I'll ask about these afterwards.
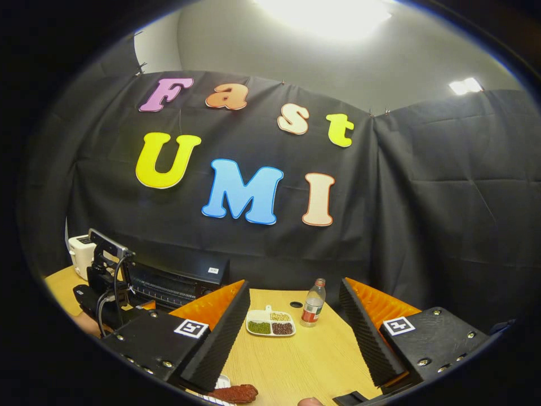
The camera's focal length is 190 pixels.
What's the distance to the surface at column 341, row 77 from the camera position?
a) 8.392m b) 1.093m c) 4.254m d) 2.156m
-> b
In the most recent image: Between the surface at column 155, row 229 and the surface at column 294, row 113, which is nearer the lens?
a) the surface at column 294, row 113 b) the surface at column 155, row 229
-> b
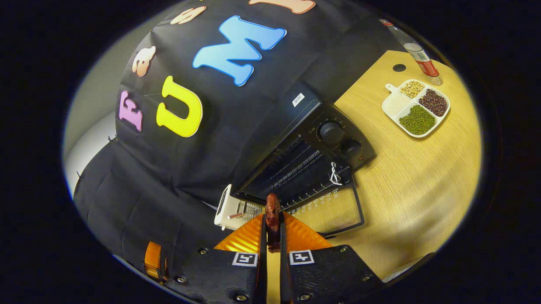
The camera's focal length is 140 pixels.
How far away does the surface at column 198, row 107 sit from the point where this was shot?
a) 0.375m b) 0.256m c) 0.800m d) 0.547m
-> d
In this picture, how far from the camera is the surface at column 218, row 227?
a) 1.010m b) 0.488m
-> a
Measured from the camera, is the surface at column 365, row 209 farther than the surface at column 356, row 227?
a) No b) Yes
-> b
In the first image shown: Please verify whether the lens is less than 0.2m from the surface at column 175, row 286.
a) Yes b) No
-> b
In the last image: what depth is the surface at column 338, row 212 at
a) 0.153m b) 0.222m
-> b
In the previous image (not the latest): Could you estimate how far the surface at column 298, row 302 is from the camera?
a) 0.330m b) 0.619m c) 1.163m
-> b
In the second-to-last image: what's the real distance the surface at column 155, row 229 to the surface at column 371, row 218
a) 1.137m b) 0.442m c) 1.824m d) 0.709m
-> a
